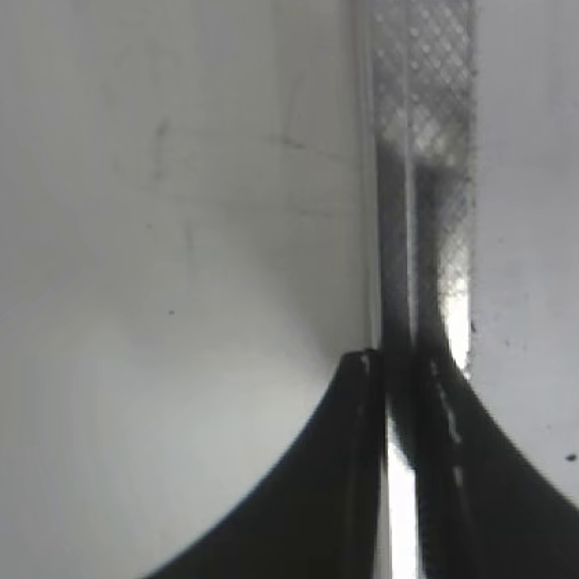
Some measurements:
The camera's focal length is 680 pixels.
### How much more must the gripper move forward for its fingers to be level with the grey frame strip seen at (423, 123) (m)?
About 0.012 metres.

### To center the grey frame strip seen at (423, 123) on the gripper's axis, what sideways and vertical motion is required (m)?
Right 0.005 metres / up 0.051 metres.

